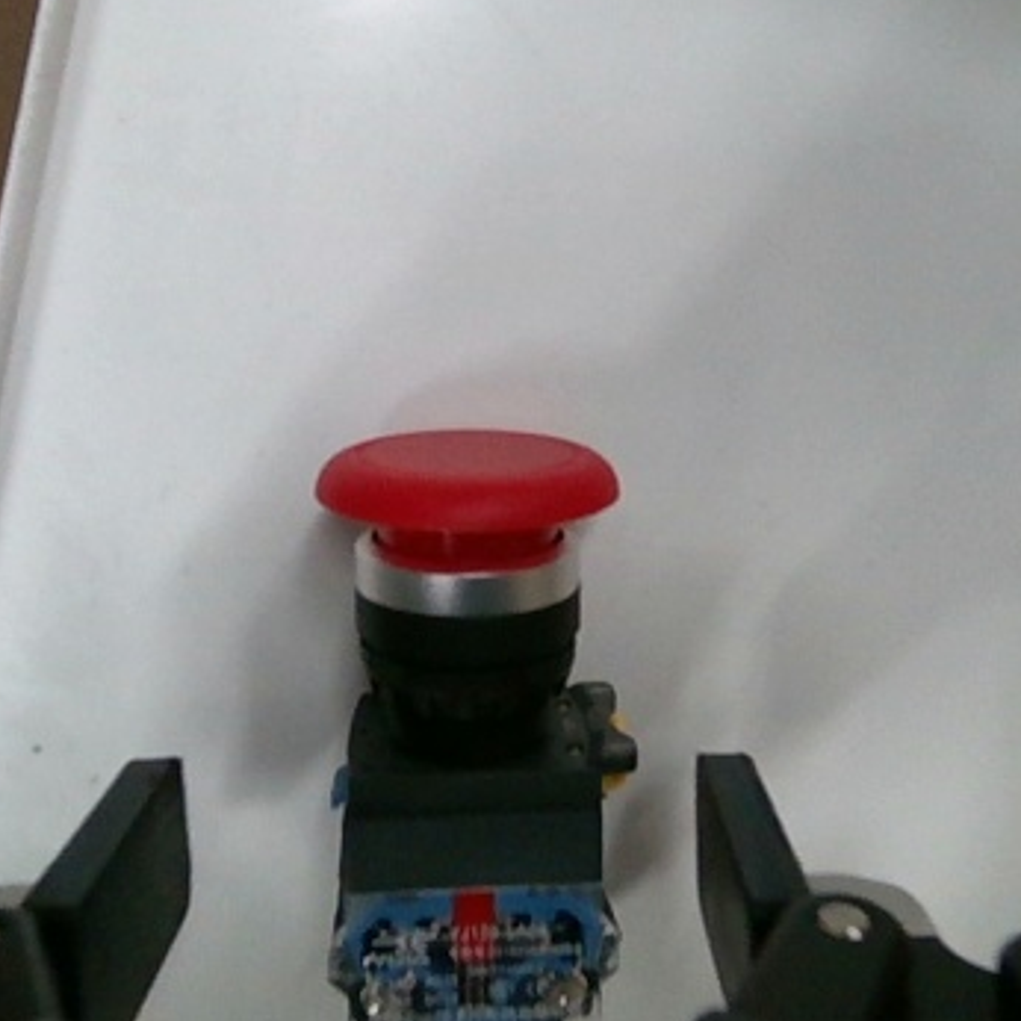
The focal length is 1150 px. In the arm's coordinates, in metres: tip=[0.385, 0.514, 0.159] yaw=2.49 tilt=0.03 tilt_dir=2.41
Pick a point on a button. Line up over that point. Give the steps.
Button: pixel (464, 709)
Where the gripper would land: (438, 798)
Error right in the image ≈ 0.004 m
Error up in the image ≈ 0.022 m
Image right, in the arm's axes = (cos(yaw), sin(yaw)) = (cos(2.49), sin(2.49)) = (-0.795, 0.606)
Image up, in the arm's axes = (-sin(yaw), cos(yaw)) = (-0.606, -0.795)
Move = error right × image right + error up × image up = 0.004 × (-0.795, 0.606) + 0.022 × (-0.606, -0.795) = (-0.017, -0.015) m
Target = tip + move = (0.385, 0.514) + (-0.017, -0.015) = (0.368, 0.499) m
Length of the move = √((-0.017)² + (-0.015)²) = 0.023 m
Lined up to begin with (within 0.02 m)? 0.023 ≥ 0.02, so no
